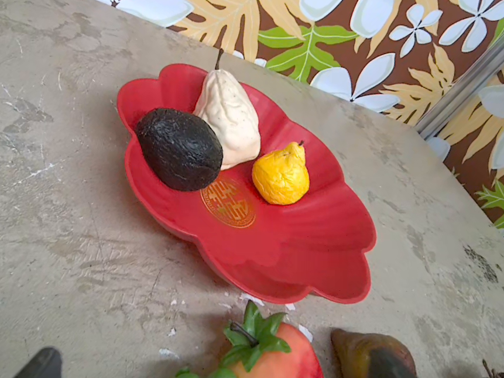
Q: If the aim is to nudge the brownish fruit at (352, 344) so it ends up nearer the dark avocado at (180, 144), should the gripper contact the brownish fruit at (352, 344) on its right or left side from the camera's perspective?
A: Right.
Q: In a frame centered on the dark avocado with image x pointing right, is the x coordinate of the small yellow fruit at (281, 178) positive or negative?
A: Positive.
